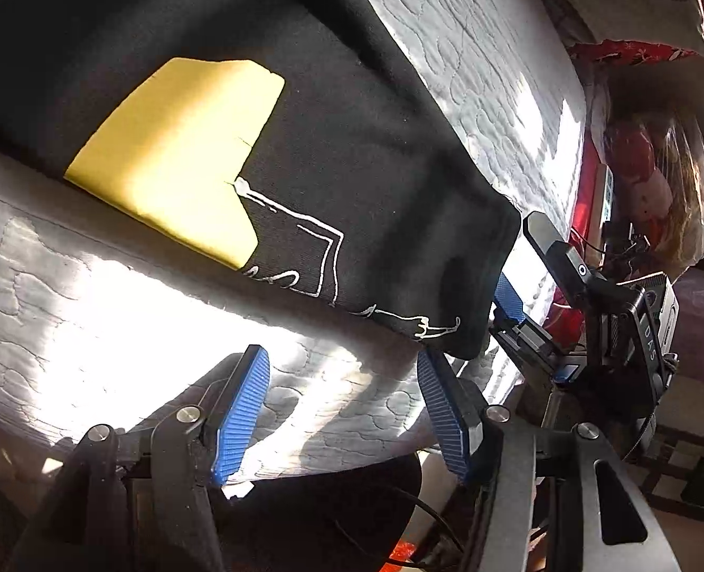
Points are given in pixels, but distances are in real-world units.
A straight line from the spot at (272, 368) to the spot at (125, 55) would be 134 mm long.
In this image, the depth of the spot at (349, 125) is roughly 114 mm.
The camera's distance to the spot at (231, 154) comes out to 88 mm.
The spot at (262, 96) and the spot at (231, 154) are 22 mm apart.
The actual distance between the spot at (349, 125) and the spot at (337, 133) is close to 7 mm.
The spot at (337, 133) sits 112 mm from the camera.
